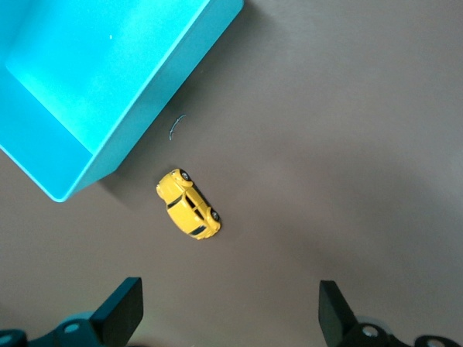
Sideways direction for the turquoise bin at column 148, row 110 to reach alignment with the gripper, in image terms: right.
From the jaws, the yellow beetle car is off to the left as seen in the photo.
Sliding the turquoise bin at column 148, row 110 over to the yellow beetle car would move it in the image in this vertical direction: down.
